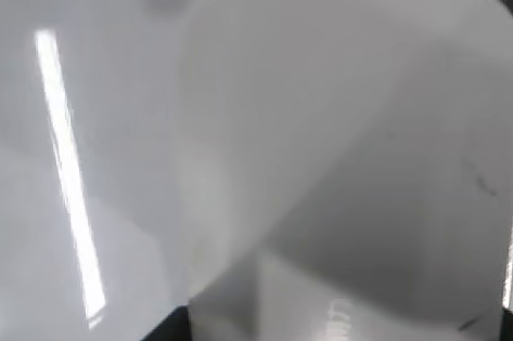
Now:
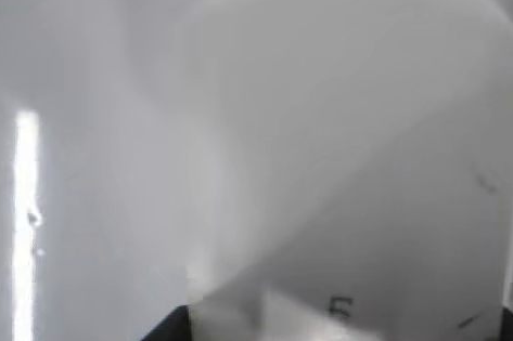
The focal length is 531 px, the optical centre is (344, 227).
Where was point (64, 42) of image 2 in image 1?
out of view
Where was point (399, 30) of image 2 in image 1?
out of view
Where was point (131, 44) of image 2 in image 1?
out of view
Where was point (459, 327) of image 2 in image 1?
moved
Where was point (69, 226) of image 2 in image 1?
out of view
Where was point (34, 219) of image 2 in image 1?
out of view
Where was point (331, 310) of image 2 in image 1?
moved
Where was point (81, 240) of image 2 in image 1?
out of view
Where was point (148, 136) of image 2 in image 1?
out of view
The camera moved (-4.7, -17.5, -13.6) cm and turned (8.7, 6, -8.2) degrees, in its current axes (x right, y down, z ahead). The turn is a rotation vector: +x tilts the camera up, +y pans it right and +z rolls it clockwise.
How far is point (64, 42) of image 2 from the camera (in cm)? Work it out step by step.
Match in image 1: out of view, so can't triangulate
Depth by eye ≈ 22.8 cm
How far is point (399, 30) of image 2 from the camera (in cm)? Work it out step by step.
Match in image 1: out of view, so can't triangulate
Depth by eye ≈ 8.9 cm
